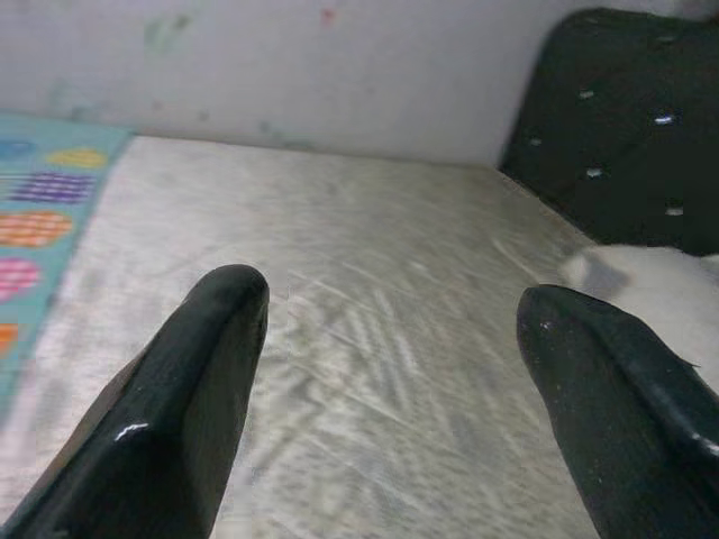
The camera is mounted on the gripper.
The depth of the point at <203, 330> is 73 millimetres.
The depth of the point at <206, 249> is 835 millimetres.
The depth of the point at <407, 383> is 654 millimetres.
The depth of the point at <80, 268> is 717 millimetres.
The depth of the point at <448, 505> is 506 millimetres.
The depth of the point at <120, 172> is 1021 millimetres.
